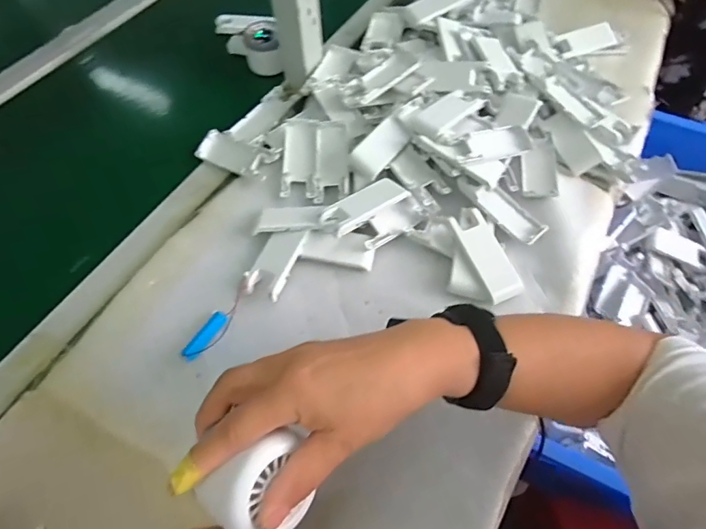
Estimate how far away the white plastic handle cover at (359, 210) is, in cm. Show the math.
Edge pixels: (323, 228), (400, 185)
Physical size ≈ 9.7 cm
Apparent size = √((400 − 323)² + (228 − 185)²) = 88 px
Focal length ≈ 450 px
Depth = focal length × physical size ÷ apparent size = 450 × 9.7 ÷ 88 = 49.6 cm
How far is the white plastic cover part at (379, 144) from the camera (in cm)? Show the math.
Edge pixels: (355, 171), (402, 126)
Physical size ≈ 7.8 cm
Apparent size = √((402 − 355)² + (171 − 126)²) = 65 px
Depth = focal length × physical size ÷ apparent size = 450 × 7.8 ÷ 65 = 54.0 cm
